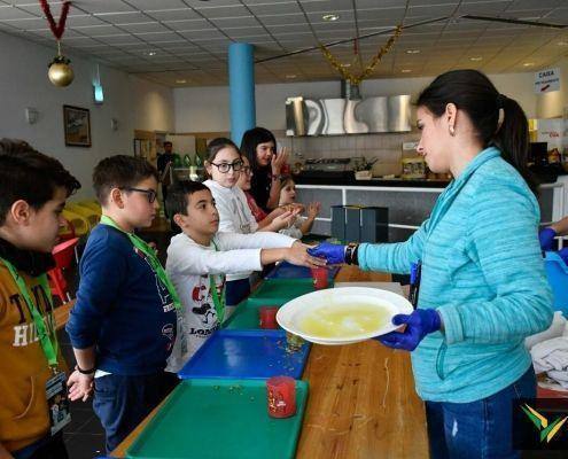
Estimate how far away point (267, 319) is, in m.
1.991
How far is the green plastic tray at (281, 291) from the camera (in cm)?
253.3
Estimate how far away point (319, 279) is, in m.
2.535
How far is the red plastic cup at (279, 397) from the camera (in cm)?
134.2
